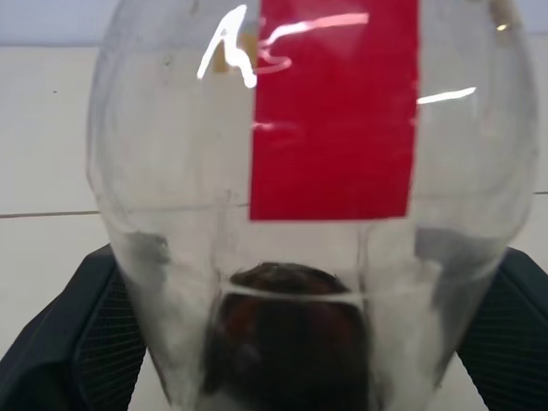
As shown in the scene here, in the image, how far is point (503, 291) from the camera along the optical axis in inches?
2.77

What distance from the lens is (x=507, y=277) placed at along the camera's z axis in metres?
0.071

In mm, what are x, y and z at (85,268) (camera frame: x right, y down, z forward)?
(-36, 12, 71)

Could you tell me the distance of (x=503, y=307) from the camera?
70mm

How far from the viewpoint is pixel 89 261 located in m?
0.073

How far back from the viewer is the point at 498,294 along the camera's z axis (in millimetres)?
71

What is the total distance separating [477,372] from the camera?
2.93 inches

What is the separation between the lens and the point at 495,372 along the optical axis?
0.070 metres

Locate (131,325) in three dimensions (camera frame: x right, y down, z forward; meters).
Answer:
(-0.026, 0.023, 0.071)

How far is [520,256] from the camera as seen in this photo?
0.248 ft

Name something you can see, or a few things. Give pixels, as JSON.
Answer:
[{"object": "red label", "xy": [331, 98]}]
